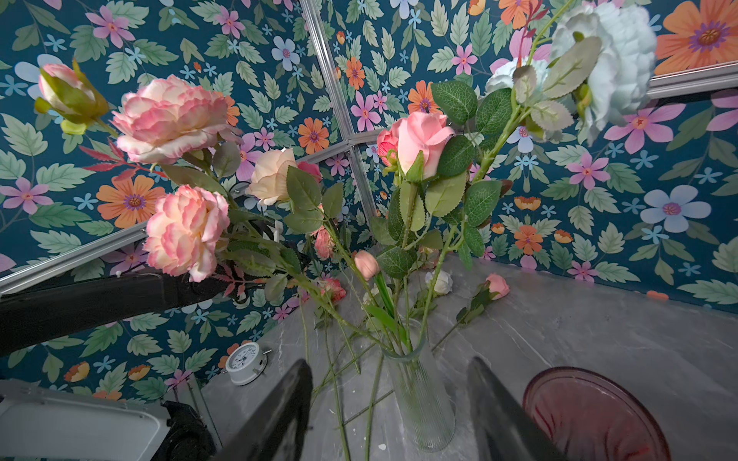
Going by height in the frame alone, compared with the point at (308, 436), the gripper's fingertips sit higher.
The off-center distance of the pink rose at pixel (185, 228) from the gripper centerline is 14.1 cm left.
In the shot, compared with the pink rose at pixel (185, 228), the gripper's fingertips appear lower.
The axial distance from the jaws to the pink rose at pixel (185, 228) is 10.0 cm.
